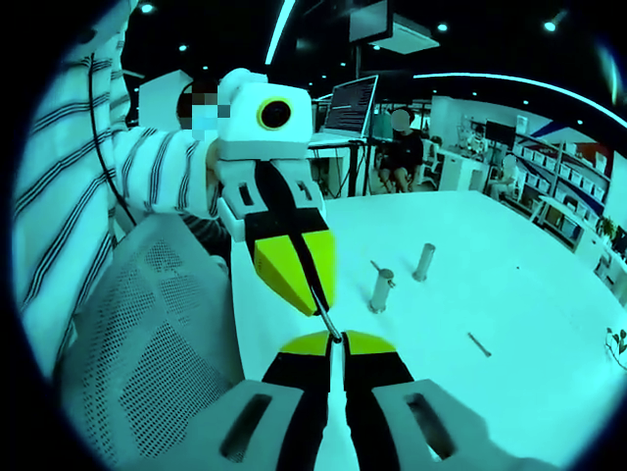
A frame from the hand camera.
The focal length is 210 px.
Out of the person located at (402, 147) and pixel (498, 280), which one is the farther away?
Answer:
The person located at (402, 147).
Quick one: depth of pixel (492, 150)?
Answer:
263.4 cm.
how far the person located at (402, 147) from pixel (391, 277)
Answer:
217.6 cm.
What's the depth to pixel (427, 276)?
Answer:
33.2 cm.
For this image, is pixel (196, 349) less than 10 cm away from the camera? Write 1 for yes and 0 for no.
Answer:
0
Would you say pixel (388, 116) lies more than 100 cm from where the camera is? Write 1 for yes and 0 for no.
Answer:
1
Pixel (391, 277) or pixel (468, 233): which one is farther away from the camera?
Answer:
Pixel (468, 233).
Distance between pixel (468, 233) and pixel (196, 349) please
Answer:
63.9 cm.
